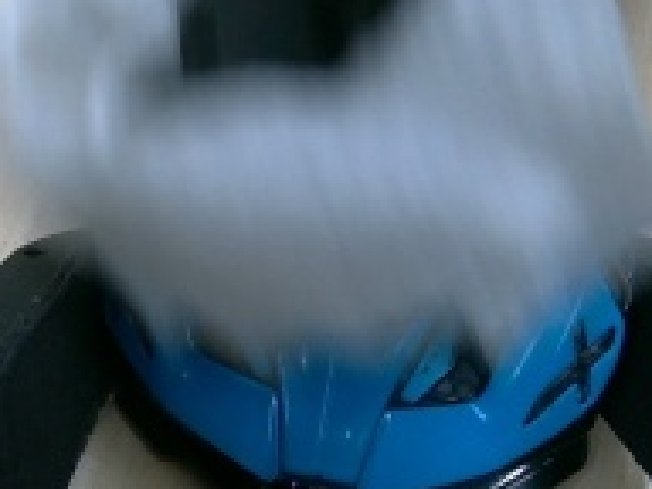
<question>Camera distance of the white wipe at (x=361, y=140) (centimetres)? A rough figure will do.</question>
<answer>Around 6 cm.</answer>
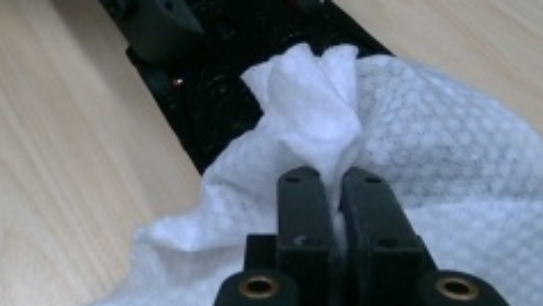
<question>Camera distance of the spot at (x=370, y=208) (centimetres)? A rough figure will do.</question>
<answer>Around 8 cm.</answer>
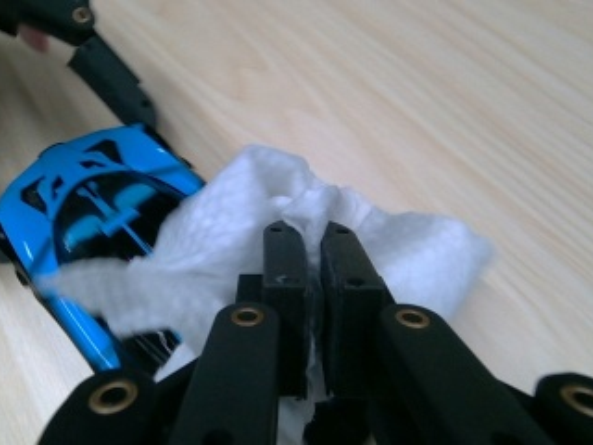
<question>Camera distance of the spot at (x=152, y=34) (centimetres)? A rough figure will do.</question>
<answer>Around 21 cm.</answer>
